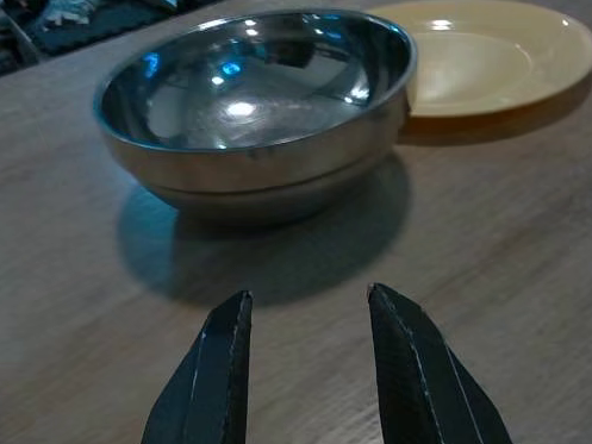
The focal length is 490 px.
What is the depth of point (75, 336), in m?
0.201
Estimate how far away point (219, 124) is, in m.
0.277
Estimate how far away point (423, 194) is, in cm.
23.7
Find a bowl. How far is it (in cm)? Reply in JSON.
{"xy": [257, 106], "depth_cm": 28.1}
